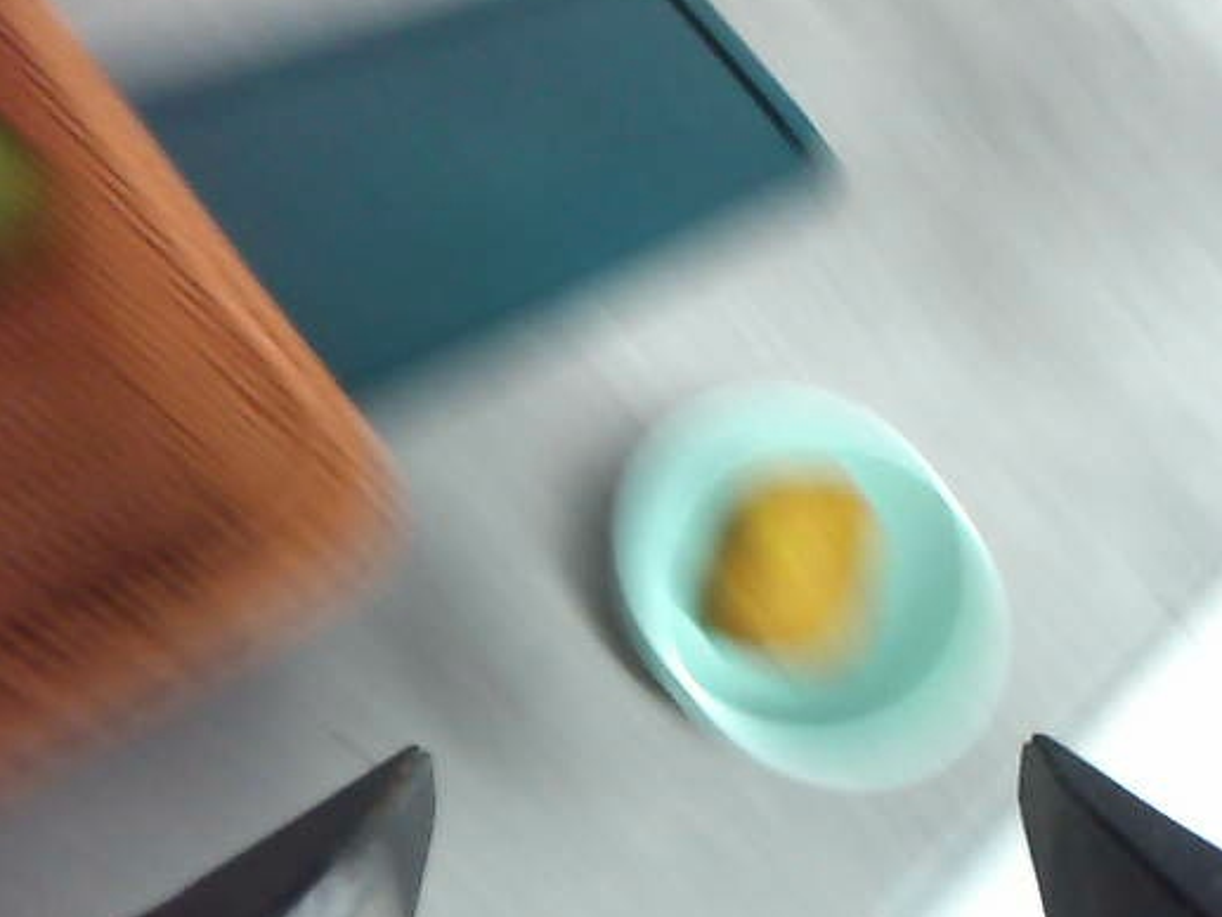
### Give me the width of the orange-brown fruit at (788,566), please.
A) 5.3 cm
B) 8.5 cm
A

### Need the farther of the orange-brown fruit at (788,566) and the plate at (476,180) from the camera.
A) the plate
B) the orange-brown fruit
A

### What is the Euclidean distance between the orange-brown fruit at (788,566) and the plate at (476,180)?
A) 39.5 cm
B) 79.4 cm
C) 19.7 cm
C

